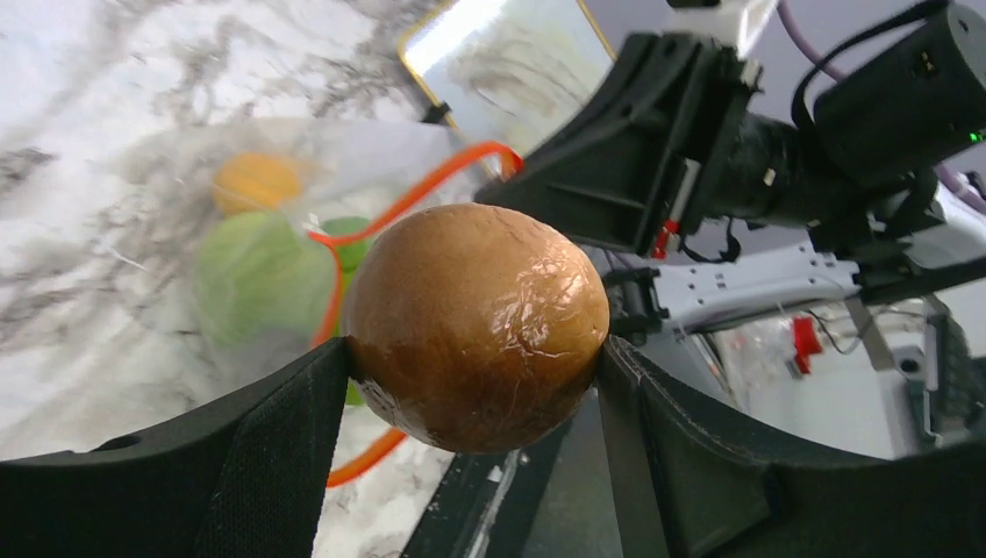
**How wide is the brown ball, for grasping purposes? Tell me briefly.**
The real-world width of the brown ball is close to 7 cm.

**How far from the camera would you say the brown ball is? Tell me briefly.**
The camera is separated from the brown ball by 12 cm.

